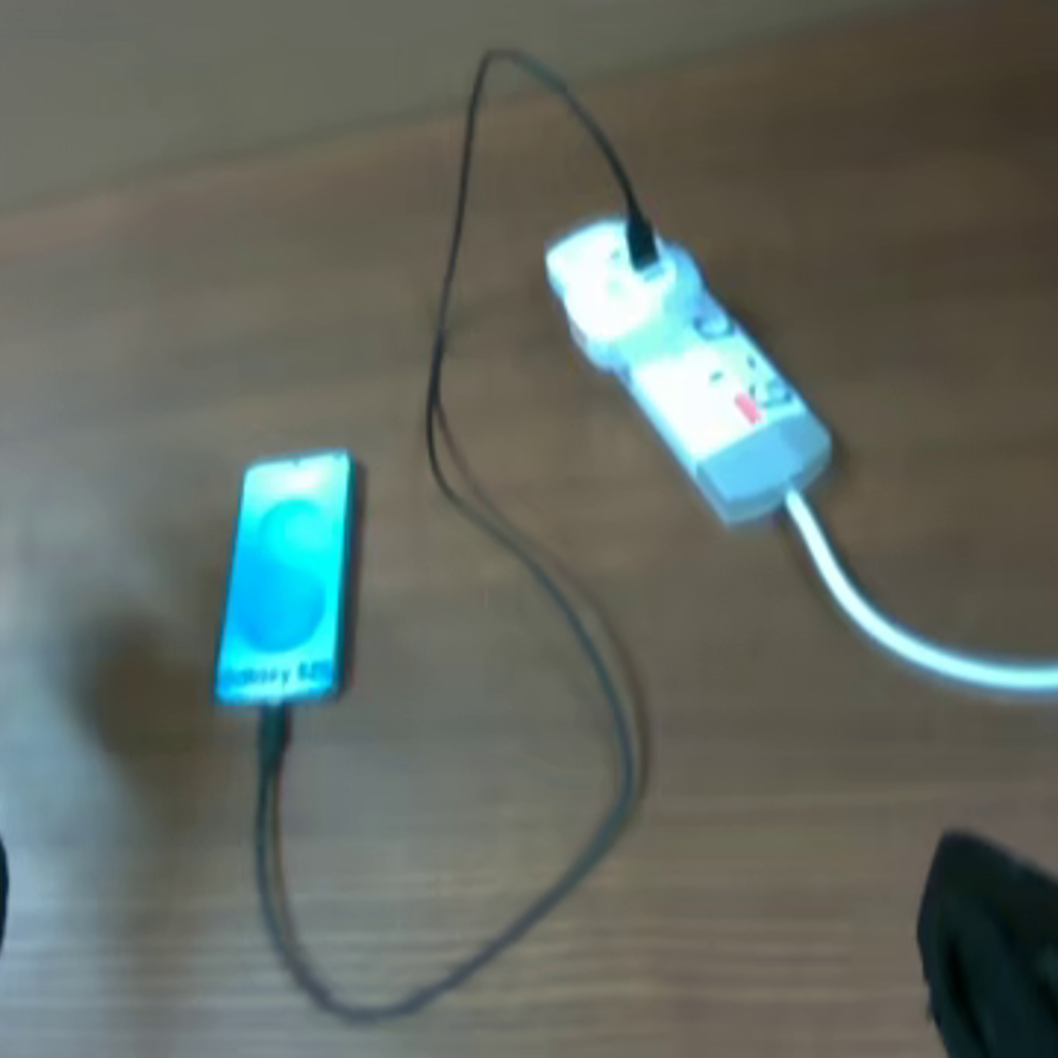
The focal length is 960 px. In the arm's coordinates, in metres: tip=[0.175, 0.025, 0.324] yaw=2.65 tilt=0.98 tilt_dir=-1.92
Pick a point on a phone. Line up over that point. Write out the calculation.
Phone: at (292, 542)
Spot straight below the gripper: (640, 1036)
Gap right in the picture: about -0.169 m
Gap up in the picture: about 0.243 m
Picture right, in the arm's axes = (cos(yaw), sin(yaw)) = (cos(2.65), sin(2.65)) = (-0.882, 0.472)
Picture up, in the arm's axes = (-sin(yaw), cos(yaw)) = (-0.472, -0.882)
Move = gap right * picture right + gap up * picture up = -0.169 * (-0.882, 0.472) + 0.243 * (-0.472, -0.882) = (0.034, -0.294) m
New position = tip + move = (0.175, 0.025) + (0.034, -0.294) = (0.209, -0.269) m
Length of the move = sqrt(0.034^2 + (-0.294)^2) = 0.296 m
Already lined up (within 0.02 m)? 0.296 >= 0.02, so no
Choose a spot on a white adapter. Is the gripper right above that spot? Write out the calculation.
White adapter: at (659, 336)
Spot straight below the gripper: (640, 1036)
Gap right in the picture: about 0.040 m
Gap up in the picture: about 0.329 m
Picture right, in the arm's axes = (cos(yaw), sin(yaw)) = (cos(2.65), sin(2.65)) = (-0.882, 0.472)
Picture up, in the arm's axes = (-sin(yaw), cos(yaw)) = (-0.472, -0.882)
Move = gap right * picture right + gap up * picture up = 0.040 * (-0.882, 0.472) + 0.329 * (-0.472, -0.882) = (-0.191, -0.271) m
New position = tip + move = (0.175, 0.025) + (-0.191, -0.271) = (-0.016, -0.246) m
Length of the move = sqrt((-0.191)^2 + (-0.271)^2) = 0.332 m
Lined up (within 0.02 m)? 0.332 >= 0.02, so no
